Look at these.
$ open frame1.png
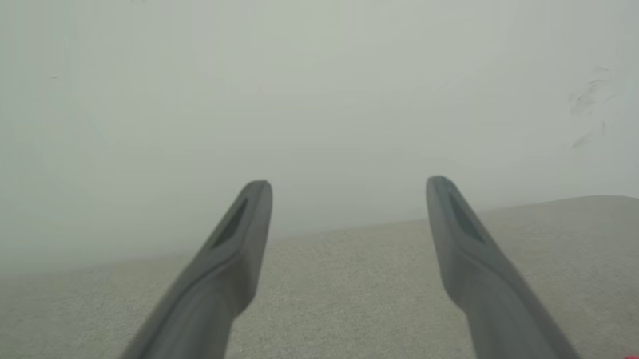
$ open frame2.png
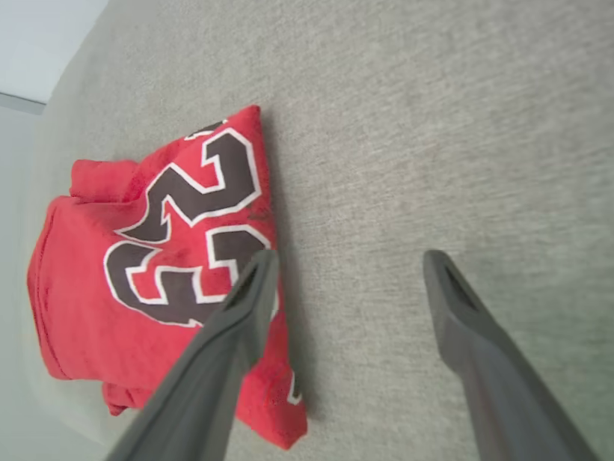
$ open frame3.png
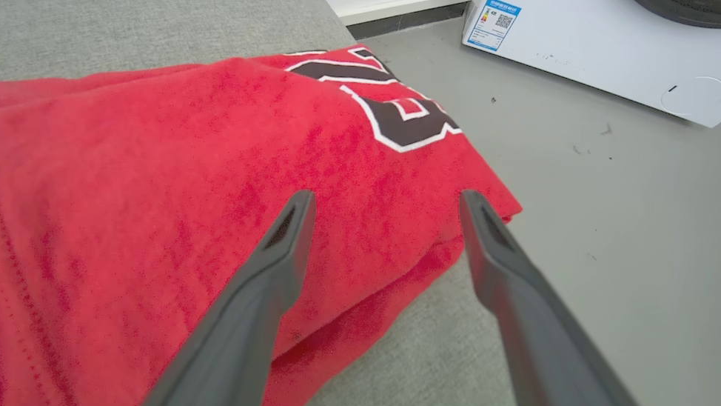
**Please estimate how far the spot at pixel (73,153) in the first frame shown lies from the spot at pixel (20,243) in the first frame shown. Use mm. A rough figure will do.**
152 millimetres

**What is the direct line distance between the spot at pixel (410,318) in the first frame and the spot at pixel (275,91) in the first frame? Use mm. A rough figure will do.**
360 millimetres

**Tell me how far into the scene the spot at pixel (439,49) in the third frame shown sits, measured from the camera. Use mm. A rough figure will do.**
806 millimetres

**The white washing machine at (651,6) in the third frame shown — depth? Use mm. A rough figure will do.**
596 millimetres

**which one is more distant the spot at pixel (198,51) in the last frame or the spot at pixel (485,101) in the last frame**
the spot at pixel (485,101) in the last frame

